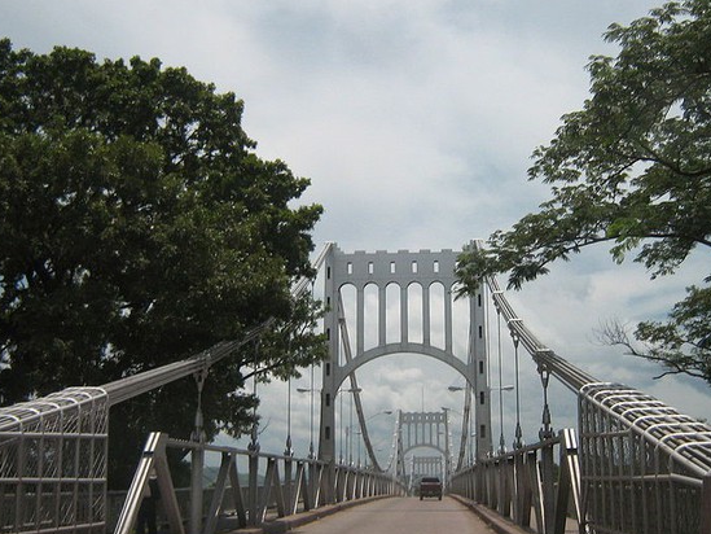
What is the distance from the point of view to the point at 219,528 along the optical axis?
47.0 feet

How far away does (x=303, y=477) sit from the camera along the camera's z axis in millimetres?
22318

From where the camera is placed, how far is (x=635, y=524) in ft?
21.4

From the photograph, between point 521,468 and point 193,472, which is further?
point 521,468

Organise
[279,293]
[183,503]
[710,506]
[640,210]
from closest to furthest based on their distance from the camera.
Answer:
[710,506] < [640,210] < [183,503] < [279,293]

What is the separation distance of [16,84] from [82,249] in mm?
5247

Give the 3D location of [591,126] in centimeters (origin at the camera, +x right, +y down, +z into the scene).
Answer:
(306, -182, 1157)

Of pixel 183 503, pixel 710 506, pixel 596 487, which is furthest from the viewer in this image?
pixel 183 503

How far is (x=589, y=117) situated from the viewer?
37.9 ft

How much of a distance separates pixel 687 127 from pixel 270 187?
11.7m

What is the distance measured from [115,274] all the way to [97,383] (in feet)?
6.24

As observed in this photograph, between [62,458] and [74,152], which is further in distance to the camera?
[74,152]

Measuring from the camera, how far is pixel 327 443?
153 ft

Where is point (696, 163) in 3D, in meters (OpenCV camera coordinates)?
(4.29, -1.30, 11.19)

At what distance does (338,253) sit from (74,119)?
37.2 meters

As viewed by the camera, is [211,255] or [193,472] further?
[211,255]

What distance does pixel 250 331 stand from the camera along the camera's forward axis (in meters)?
17.0

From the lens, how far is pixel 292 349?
69.0ft

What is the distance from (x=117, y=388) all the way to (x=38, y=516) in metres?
2.53

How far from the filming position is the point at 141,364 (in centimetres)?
1651

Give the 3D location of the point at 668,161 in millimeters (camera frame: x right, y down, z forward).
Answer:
(3900, -1314, 11064)

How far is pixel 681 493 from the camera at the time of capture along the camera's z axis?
18.5 feet

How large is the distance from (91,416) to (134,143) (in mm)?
7866
